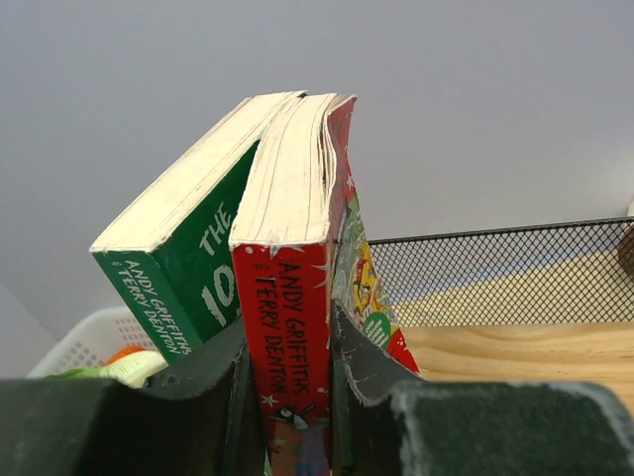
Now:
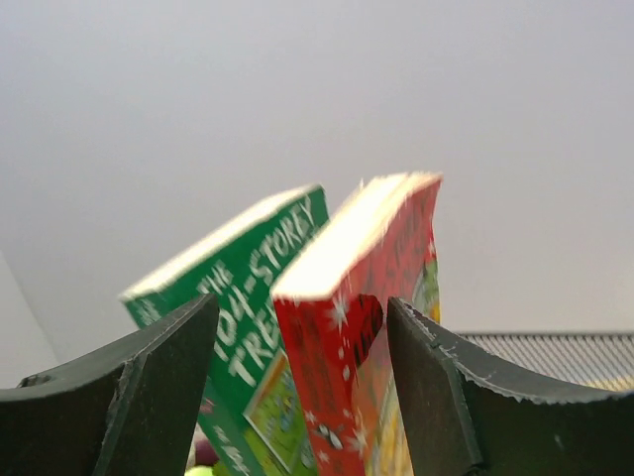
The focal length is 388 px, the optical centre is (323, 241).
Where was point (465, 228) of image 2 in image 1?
[418, 123]
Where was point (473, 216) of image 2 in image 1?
[425, 109]
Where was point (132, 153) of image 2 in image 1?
[37, 71]
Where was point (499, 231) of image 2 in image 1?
[453, 122]
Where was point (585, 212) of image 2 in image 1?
[540, 94]
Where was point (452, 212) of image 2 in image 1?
[403, 107]
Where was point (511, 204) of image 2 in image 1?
[464, 92]
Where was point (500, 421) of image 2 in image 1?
on the gripper
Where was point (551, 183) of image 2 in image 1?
[505, 65]
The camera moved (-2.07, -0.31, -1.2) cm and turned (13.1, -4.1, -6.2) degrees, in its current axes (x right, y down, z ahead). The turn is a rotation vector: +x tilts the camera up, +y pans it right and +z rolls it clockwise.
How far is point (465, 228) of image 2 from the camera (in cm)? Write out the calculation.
Same point in image 1: (418, 123)
Lens distortion: small
With the camera's turn undone = (418, 123) rotated by (-13.1, 4.1, 6.2) degrees = (451, 226)
Shift in x = 451 − 465 = -14 px
Pixels from centre = 451 − 323 = 128 px
Depth = (focal length × move right − pixels from centre × move ahead) / shift = (388 × (-2.07) − 128 × (-1.2)) / (-14) = (-803.16 − (-153.6)) / (-14) = -649.56 / (-14) = 46.4 cm
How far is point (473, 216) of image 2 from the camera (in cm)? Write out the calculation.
Same point in image 1: (425, 109)
Lens distortion: small
With the camera's turn undone = (425, 109) rotated by (-13.1, 4.1, 6.2) degrees = (459, 213)
Shift in x = 459 − 473 = -14 px
Pixels from centre = 459 − 323 = 136 px
Depth = (focal length × move right − pixels from centre × move ahead) / shift = (388 × (-2.07) − 136 × (-1.2)) / (-14) = (-803.16 − (-163.2)) / (-14) = -639.96 / (-14) = 45.7 cm
